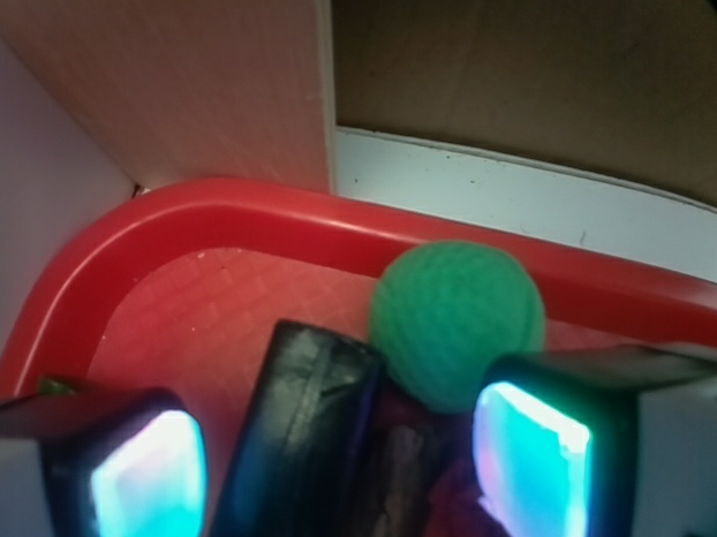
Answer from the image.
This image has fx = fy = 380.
Estimate the camera's range to the green ball at pixel <459, 322>. I need it in centimetres. 7.8
Estimate how far from the lens the black box at pixel <296, 432> is. I need it in centimetres. 6.8
The spot at pixel <198, 220> is how far from the camera in centimetres? 11.7
Report the depth value at the spot at pixel <114, 146>. I need it in centimetres. 11.4
Please determine how far apart the green ball at pixel <459, 322> and the black box at pixel <296, 432> are. I need it in centimetres. 3.8
From where this photo was taken, how far away is the spot at pixel <248, 226> in centimetres? 11.7
